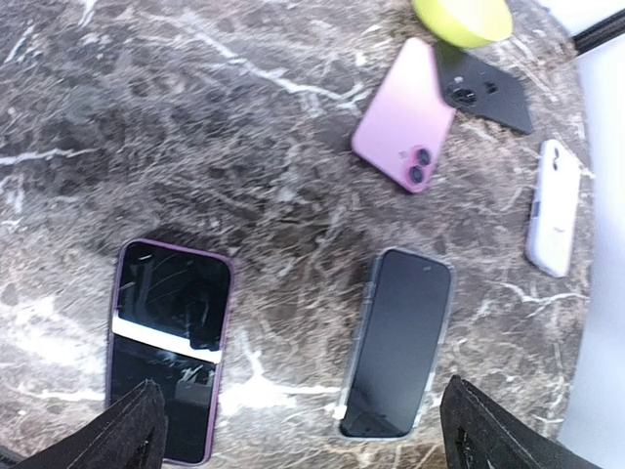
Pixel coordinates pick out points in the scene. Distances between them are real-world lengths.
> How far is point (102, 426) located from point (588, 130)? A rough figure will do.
61 centimetres
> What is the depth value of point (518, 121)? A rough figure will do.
30 centimetres
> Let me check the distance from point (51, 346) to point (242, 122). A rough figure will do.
21 centimetres
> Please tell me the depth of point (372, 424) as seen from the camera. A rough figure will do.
22 centimetres
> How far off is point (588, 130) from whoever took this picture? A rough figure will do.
36 centimetres
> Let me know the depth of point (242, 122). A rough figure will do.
22 centimetres
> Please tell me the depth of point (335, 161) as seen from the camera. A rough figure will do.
24 centimetres
